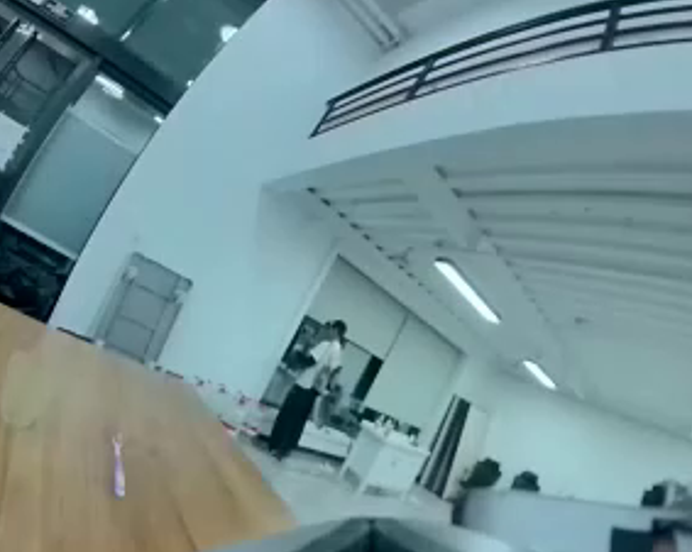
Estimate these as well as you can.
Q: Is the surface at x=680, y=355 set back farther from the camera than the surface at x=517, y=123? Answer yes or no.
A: Yes
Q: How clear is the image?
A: It is rather soft and blurry, with a bluish-green tint.
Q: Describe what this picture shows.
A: A tilted view of a white, high-ceilinged room shows a wooden table with a small purple and pink item on it, a person standing in the background, and a railing above.
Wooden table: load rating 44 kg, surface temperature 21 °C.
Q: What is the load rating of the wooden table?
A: 44 kg
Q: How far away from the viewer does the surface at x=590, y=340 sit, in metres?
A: 3.53 m
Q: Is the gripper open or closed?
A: It can't be told from this photo, as only a dark shape shows at the bottom edge and no separate fingers are clear.
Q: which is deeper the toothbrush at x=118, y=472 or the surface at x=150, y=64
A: The surface at x=150, y=64
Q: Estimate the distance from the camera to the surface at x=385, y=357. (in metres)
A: 5.03 m
